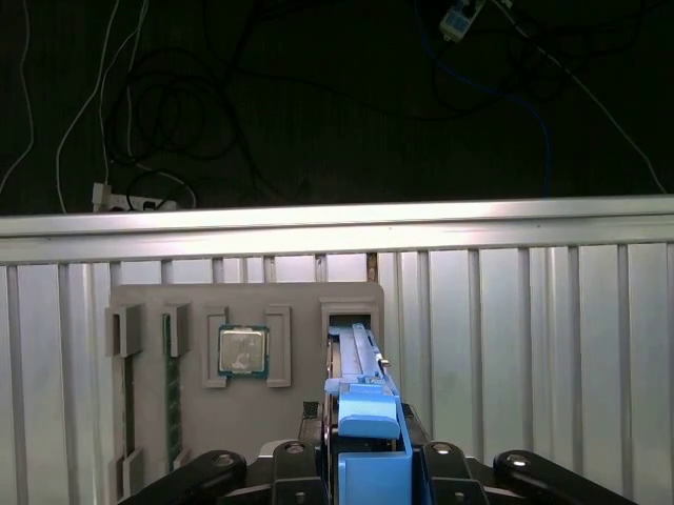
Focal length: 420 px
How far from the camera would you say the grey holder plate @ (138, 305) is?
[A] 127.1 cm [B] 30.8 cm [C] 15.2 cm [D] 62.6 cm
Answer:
B
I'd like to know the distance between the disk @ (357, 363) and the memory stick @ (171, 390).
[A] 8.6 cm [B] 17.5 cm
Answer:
B
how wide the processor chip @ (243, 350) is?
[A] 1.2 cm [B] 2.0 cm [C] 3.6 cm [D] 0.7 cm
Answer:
C
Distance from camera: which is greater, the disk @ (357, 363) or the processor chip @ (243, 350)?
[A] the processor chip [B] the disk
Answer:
A
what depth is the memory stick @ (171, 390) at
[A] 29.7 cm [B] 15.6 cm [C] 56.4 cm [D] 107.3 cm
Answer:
A
